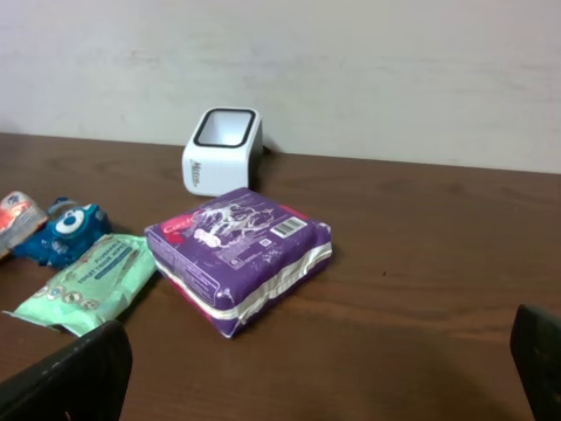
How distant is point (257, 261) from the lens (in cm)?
30.4

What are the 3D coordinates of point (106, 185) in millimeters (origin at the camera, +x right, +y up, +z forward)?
(-242, 35, 550)

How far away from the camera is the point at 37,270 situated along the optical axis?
0.395 meters

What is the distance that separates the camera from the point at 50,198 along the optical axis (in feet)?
1.711

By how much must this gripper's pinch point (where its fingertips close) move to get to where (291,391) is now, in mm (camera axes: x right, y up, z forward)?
(1, -92, 171)

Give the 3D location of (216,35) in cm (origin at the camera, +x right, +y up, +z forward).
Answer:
(-9.2, 25.4, 55.8)

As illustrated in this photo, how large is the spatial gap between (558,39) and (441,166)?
0.714 feet

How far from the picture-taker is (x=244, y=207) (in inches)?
14.13

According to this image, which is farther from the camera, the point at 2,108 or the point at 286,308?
the point at 2,108

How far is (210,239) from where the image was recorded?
0.323 meters

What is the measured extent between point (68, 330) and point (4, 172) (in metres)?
0.404

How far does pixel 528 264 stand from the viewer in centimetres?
36.5

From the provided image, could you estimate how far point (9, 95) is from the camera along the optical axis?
0.703 meters

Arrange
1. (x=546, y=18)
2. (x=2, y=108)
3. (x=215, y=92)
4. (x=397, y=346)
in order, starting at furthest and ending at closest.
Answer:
(x=2, y=108) → (x=215, y=92) → (x=546, y=18) → (x=397, y=346)

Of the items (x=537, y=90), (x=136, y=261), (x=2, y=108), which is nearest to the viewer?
(x=136, y=261)

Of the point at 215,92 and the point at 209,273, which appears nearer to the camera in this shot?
the point at 209,273

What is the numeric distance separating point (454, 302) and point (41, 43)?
0.713 meters

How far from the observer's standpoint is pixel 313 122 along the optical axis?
1.928 feet

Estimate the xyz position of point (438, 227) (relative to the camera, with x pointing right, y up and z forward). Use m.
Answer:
(0.185, -0.020, 0.429)

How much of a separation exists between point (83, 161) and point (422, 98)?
52.8cm

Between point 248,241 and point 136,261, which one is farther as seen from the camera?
point 136,261

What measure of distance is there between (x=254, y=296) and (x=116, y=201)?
0.963 ft

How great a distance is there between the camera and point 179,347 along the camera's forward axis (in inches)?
11.95

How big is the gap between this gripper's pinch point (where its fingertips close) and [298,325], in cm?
22.9

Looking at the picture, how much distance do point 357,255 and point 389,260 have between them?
34 mm

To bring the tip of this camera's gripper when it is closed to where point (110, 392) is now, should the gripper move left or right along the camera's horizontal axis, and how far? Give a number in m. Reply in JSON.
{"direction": "left", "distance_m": 0.046}

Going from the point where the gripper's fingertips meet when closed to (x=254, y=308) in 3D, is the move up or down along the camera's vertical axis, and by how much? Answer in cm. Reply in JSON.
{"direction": "down", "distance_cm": 4.3}
